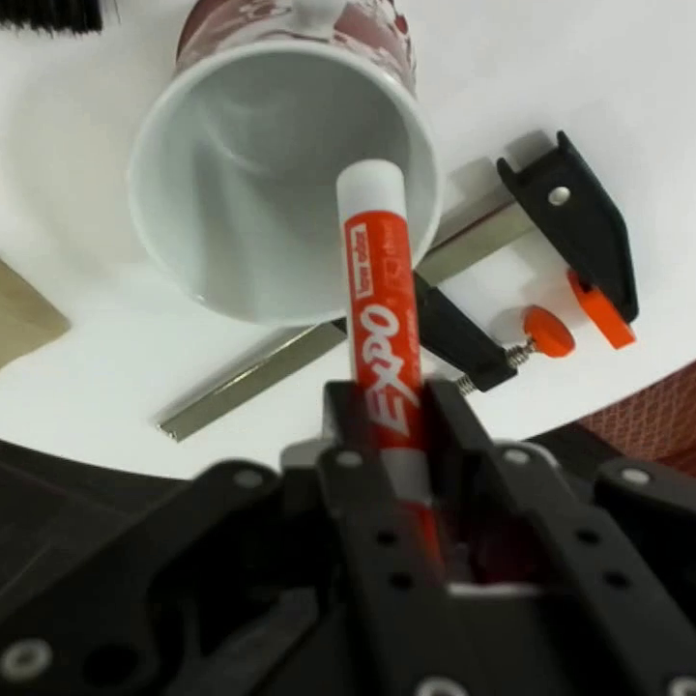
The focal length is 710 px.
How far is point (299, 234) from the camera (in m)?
0.26
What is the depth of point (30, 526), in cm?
188.0
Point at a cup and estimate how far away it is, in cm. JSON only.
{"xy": [286, 102], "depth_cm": 26.5}
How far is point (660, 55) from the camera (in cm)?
25.5
